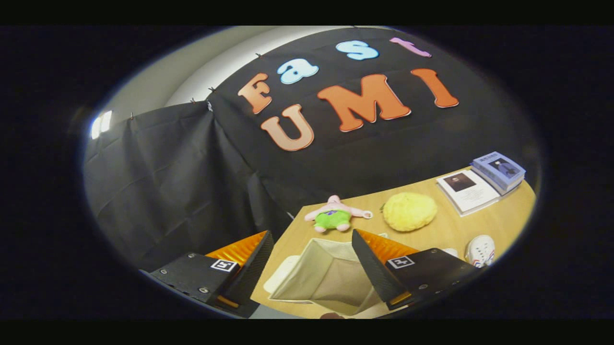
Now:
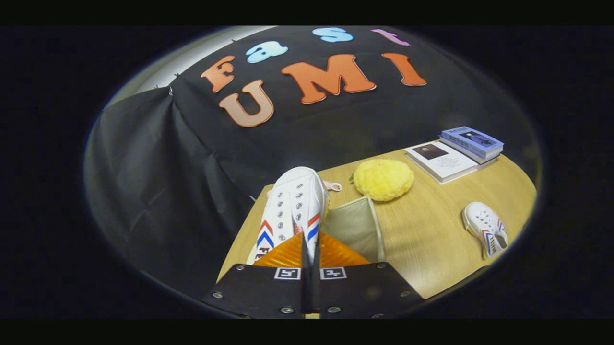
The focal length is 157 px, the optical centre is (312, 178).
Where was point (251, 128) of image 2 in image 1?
[293, 152]
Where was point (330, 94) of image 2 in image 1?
[367, 121]
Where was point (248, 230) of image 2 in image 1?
[282, 245]
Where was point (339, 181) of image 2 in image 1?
[371, 209]
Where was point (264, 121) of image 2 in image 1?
[304, 146]
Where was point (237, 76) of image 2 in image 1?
[275, 98]
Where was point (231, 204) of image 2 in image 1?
[269, 218]
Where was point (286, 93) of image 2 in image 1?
[323, 118]
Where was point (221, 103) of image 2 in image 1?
[263, 125]
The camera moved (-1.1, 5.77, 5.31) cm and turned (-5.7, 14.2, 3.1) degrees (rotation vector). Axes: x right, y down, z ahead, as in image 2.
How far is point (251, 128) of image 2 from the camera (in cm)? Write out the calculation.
Match in image 1: (293, 152)
Lens distortion: too large to triangulate
Depth by eye ≈ 74.2 cm
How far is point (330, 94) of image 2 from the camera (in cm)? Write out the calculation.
Match in image 1: (367, 121)
Lens distortion: too large to triangulate
Depth by eye ≈ 61.2 cm
